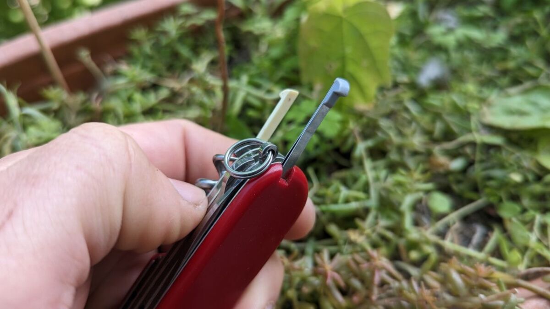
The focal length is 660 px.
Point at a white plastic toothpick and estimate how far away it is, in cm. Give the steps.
Position in the image: (277, 114)
Edges: (261, 139), (293, 89)
Size in the image = sqrt((293 - 261)^2 + (139 - 89)^2) = 59 px
Physical size ≈ 1.5 cm
Distance from the camera = focal length * physical size / size in the image = 660 * 1.5 / 59 = 16.8 cm
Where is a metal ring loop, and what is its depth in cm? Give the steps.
Position in the image: (263, 154)
Edges: (225, 166), (276, 149)
Size in the image = sqrt((276 - 225)^2 + (166 - 149)^2) = 54 px
Physical size ≈ 1.3 cm
Distance from the camera = focal length * physical size / size in the image = 660 * 1.3 / 54 = 15.9 cm
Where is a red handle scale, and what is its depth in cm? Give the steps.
Position in the image: (240, 242)
Edges: (173, 308), (300, 170)
Size in the image = sqrt((300 - 173)^2 + (308 - 170)^2) = 188 px
Physical size ≈ 4.6 cm
Distance from the camera = focal length * physical size / size in the image = 660 * 4.6 / 188 = 16.1 cm
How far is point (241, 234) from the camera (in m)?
0.160
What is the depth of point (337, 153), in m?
0.249
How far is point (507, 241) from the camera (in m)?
0.215
